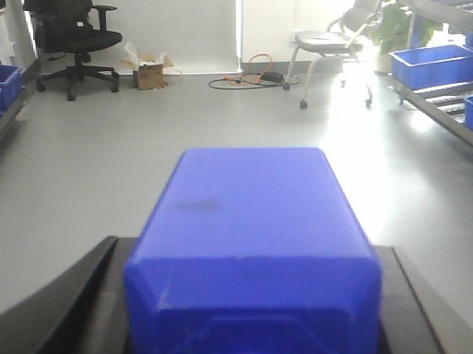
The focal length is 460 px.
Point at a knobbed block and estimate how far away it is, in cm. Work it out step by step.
Position in the image: (251, 251)
Edge pixels: (125, 281), (381, 281)
Apparent size = 381 - 125 = 256 px
Physical size ≈ 4.2 cm
Depth = focal length · physical size / apparent size = 460 · 4.2 / 256 = 7.5 cm
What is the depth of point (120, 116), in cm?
297.0
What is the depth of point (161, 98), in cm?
328.5
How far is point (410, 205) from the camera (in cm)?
201.4
